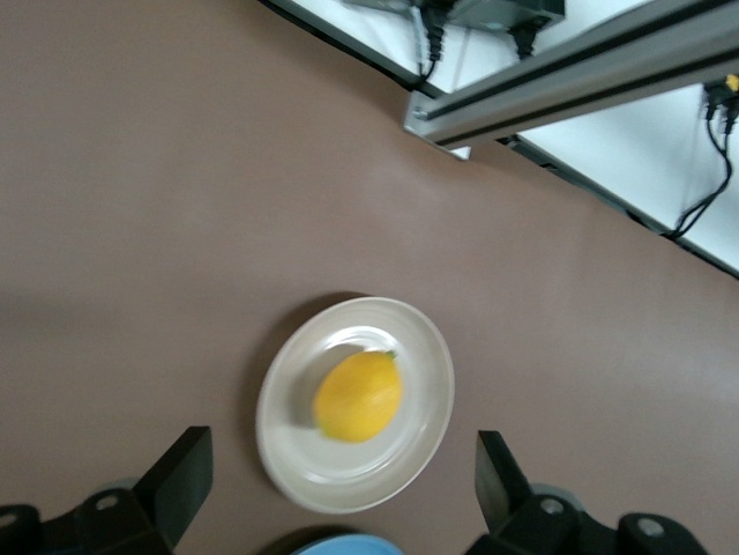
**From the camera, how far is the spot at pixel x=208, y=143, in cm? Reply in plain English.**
The spot at pixel x=208, y=143 is at a depth of 34.8 centimetres.

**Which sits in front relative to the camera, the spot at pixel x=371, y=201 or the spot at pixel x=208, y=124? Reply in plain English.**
Of the spot at pixel x=208, y=124 and the spot at pixel x=371, y=201, the one nearer the lens is the spot at pixel x=208, y=124.

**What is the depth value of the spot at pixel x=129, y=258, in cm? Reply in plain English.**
From the viewpoint of this photo, the spot at pixel x=129, y=258 is 32.7 centimetres away.

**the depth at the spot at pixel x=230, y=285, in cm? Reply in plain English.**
Along the camera's viewing axis, the spot at pixel x=230, y=285 is 36.3 centimetres out.

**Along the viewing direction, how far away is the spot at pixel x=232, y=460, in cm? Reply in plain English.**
Along the camera's viewing axis, the spot at pixel x=232, y=460 is 37.3 centimetres out.

